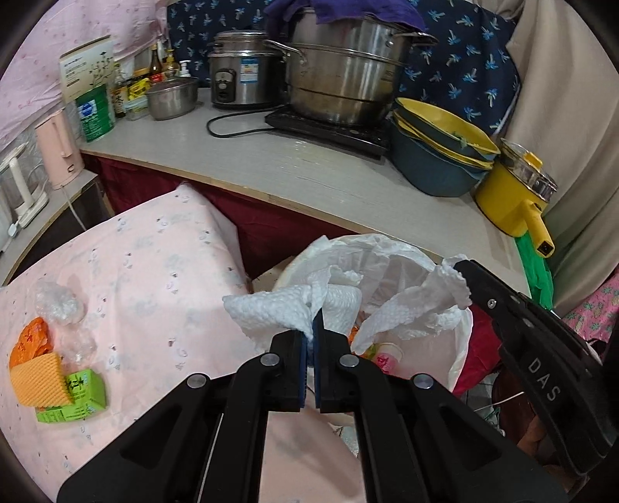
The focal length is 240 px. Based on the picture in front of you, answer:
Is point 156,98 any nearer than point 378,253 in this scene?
No

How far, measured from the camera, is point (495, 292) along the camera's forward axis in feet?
0.31

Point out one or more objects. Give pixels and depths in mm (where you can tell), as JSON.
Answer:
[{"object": "crumpled paper towel", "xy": [271, 310], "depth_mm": 111}, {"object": "trash bin", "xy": [460, 341], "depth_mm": 237}, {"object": "orange bag", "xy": [33, 341]}, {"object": "pink patterned cloth", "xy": [155, 271], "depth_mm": 268}, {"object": "green carton", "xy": [83, 391]}, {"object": "pink printed packet", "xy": [387, 360], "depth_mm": 338}]

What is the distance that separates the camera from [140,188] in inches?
23.33

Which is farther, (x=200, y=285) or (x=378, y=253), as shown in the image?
(x=378, y=253)

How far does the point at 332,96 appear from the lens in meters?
0.41

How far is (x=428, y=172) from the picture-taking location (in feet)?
1.24

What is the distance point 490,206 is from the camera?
1.280 feet

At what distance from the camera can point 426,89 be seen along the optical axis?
0.58 metres

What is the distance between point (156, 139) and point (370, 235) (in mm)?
557

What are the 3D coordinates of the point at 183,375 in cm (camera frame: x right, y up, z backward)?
(-13.0, -12.8, -19.6)

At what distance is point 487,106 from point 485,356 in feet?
2.47

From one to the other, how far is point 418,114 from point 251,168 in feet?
1.00

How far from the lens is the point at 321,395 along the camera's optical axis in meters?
0.07

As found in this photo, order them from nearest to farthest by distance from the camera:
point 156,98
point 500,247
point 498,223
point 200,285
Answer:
point 200,285 < point 500,247 < point 498,223 < point 156,98

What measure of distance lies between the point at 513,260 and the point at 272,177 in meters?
0.48

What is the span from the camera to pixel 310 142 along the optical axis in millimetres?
481

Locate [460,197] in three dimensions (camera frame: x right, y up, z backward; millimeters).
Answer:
(329, 117, -438)
